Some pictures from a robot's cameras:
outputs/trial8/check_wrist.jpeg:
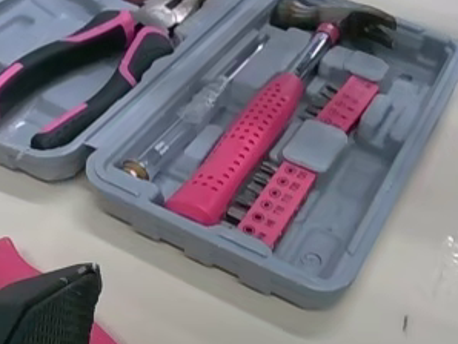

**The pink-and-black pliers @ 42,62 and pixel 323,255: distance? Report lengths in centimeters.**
16.2 cm

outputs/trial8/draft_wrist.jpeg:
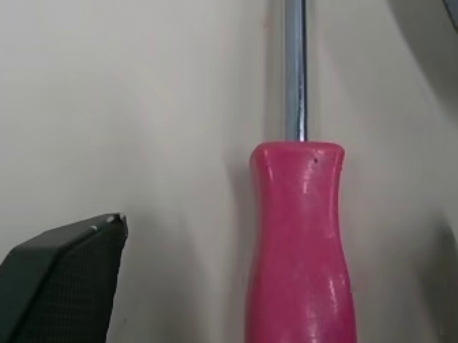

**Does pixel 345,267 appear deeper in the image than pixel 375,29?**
no

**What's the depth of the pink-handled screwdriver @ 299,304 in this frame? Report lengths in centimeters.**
9.2 cm

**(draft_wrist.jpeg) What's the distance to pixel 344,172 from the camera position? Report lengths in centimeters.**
11.5 cm

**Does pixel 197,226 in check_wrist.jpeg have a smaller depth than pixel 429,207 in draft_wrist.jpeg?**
no

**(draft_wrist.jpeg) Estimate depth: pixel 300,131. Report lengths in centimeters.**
11.2 cm

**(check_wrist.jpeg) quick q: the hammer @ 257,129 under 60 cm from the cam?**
yes

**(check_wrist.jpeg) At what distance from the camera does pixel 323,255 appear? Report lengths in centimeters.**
23.4 cm

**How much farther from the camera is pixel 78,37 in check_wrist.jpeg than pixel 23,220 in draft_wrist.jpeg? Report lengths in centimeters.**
19.3 cm

